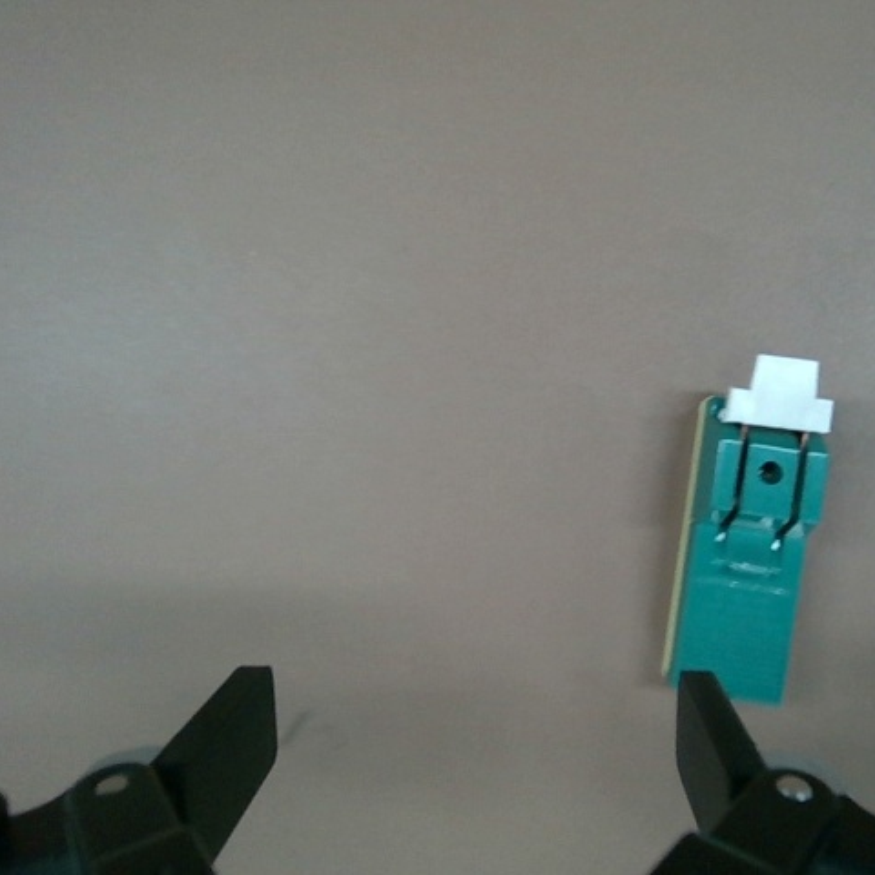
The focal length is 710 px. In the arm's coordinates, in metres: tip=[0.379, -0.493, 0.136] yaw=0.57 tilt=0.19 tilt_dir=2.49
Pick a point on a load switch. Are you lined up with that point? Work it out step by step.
Load switch: at (751, 567)
Spot straight below the gripper: (519, 615)
Error right in the image ≈ 0.093 m
Error up in the image ≈ 0.023 m
Image right, in the arm's axes = (cos(yaw), sin(yaw)) = (cos(0.57), sin(0.57)) = (0.842, 0.540)
Image up, in the arm's axes = (-sin(yaw), cos(yaw)) = (-0.540, 0.842)
Move = error right × image right + error up × image up = 0.093 × (0.842, 0.540) + 0.023 × (-0.540, 0.842) = (0.066, 0.070) m
Target = tip + move = (0.379, -0.493) + (0.066, 0.070) = (0.445, -0.423) m
Distance to move = √(0.066² + 0.070²) = 0.096 m
Lined up (within 0.02 m)? 0.096 ≥ 0.02, so no
